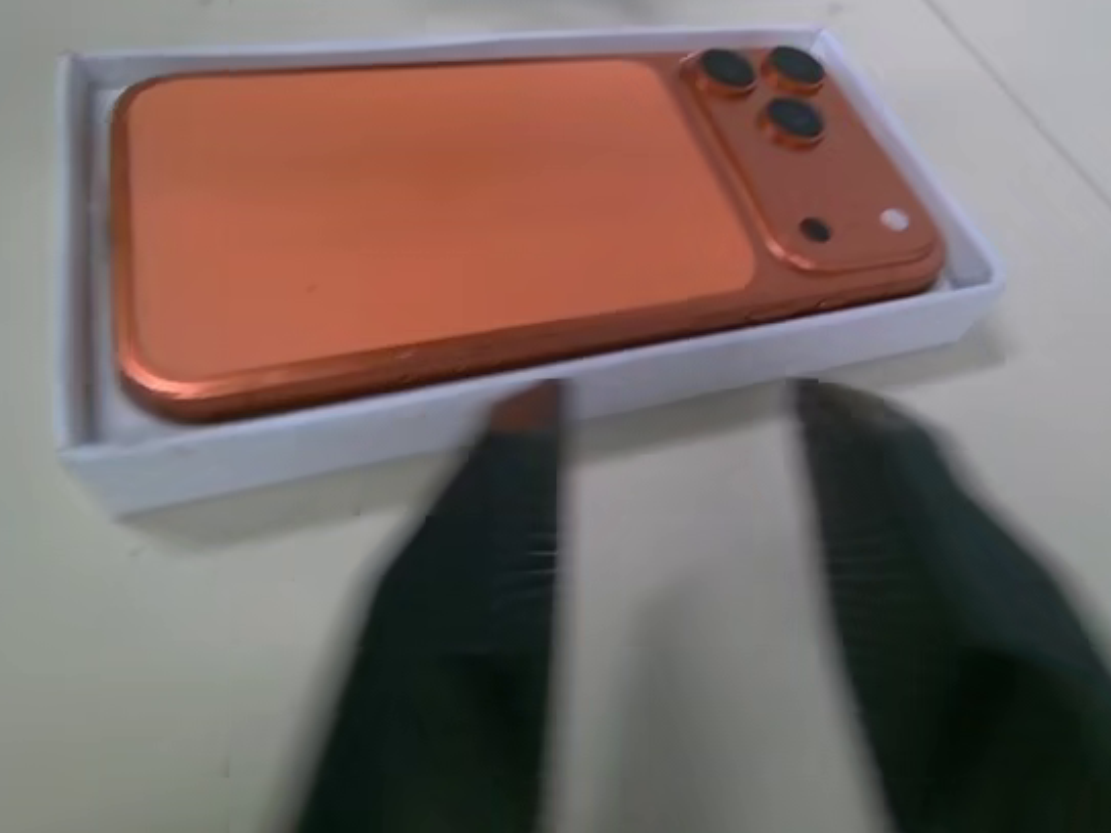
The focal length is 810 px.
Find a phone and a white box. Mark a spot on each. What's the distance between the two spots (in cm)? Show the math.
Phone: at (332, 234), depth ≈ 13.0 cm
White box: at (142, 463), depth ≈ 12.2 cm
Gap across the image ≈ 4.4 cm
Depth gap = 13.0 - 12.2 = 0.8 cm
Total distance = √(gap across the image² + depth gap²) = √(4.4² + 0.8²) = 4.5 cm
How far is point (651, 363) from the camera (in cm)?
13.7
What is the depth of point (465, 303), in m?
0.13
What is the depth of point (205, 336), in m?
0.13
